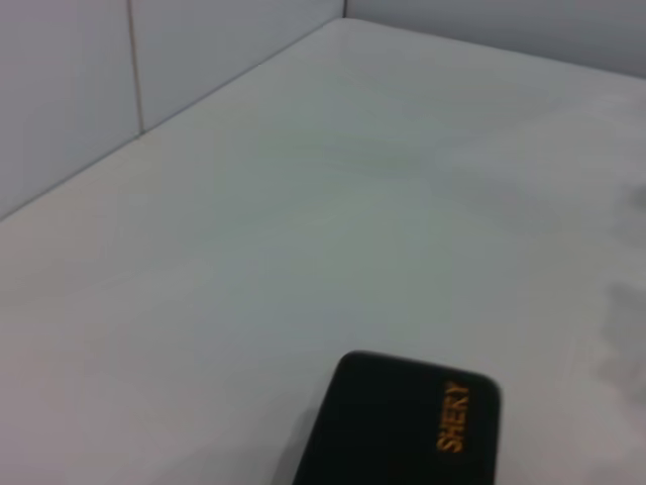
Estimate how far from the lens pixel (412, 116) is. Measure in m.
It's 0.532 m away.
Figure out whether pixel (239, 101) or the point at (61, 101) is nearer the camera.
Looks like the point at (61, 101).
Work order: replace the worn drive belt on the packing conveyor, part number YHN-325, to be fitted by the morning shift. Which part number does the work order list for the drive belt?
YHN-325
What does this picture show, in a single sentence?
It shows a dark object with rounded corners and orange lettering on a plain white surface beside pale walls.
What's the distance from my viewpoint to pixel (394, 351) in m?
Pixel (394, 351) sits about 0.310 m away.
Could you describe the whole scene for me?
A dark, flat object with rounded corners and orange lettering lies on a broad white surface, partly cut off by the bottom of the picture. Pale walls meet in a corner at the back, and the left one has a thin vertical seam. The image is a little blurry, with soft shadows at the right.
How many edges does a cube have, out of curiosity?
A cube has twelve edges.
